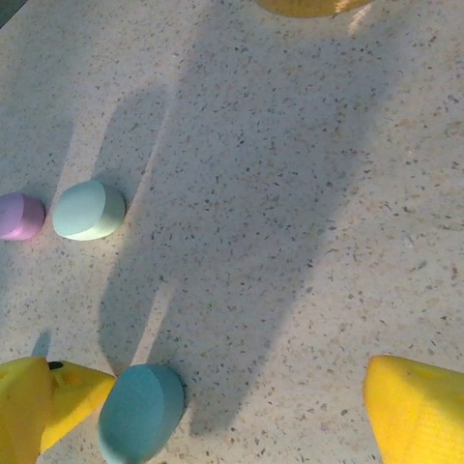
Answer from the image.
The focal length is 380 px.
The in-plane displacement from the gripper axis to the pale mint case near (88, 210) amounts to 83 millimetres left and 31 millimetres down.
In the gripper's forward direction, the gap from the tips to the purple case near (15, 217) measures 228 millimetres.
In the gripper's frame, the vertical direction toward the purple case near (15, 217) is down.
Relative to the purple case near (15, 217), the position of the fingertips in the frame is lower.
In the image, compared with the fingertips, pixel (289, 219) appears higher.
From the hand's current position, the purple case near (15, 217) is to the left.
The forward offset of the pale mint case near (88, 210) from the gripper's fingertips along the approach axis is 182 millimetres.
